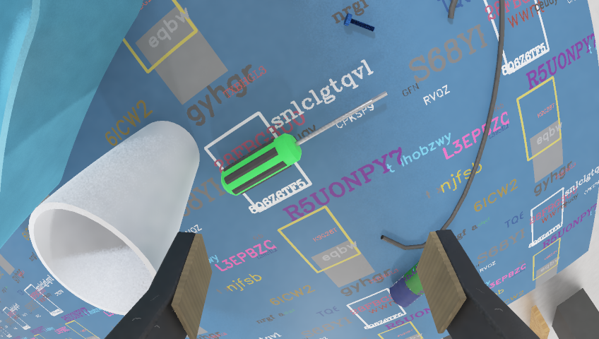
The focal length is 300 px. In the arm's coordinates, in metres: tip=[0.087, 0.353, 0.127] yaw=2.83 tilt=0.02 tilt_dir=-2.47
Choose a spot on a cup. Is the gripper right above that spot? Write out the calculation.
Cup: pixel (126, 205)
Where the gripper would land: (305, 138)
Gap right in the image ~ -0.072 m
Gap up in the image ~ 0.011 m (measured parallel to the ground, though from here the point appears below the landing spot)
Image right, in the arm's axes = (cos(yaw), sin(yaw)) = (cos(2.83), sin(2.83)) = (-0.952, 0.307)
Image up, in the arm's axes = (-sin(yaw), cos(yaw)) = (-0.307, -0.952)
Move = gap right * image right + gap up * image up = -0.072 * (-0.952, 0.307) + 0.011 * (-0.307, -0.952) = (0.065, -0.033) m
Goal = tip + move = (0.087, 0.353) + (0.065, -0.033) = (0.152, 0.320) m
Distance to move = sqrt(0.065**2 + (-0.033)**2) = 0.073 m
Lined up (within 0.02 m)? 0.073 >= 0.02, so no
